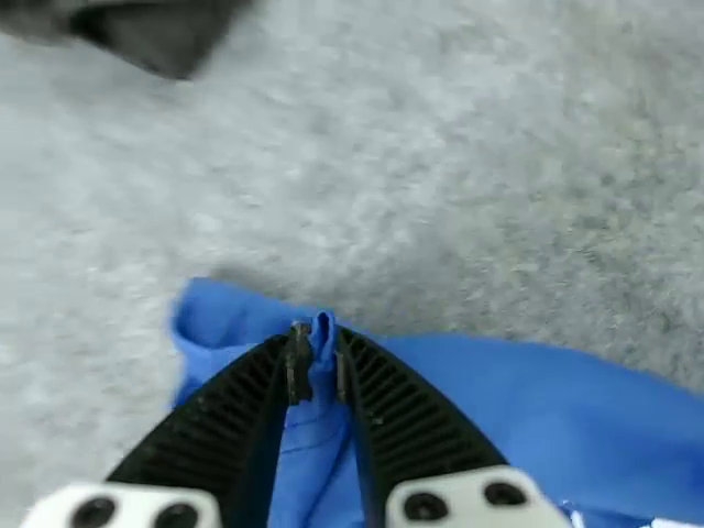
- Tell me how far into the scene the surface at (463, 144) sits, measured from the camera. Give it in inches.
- 6 in
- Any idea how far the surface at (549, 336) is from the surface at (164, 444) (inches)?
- 5 in
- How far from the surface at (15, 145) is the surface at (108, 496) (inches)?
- 5 in
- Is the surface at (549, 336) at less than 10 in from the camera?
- yes
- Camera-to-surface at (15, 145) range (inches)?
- 6 in
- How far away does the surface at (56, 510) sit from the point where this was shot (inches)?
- 3 in
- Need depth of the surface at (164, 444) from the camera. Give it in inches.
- 3 in
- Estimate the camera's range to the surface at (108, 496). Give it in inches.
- 3 in
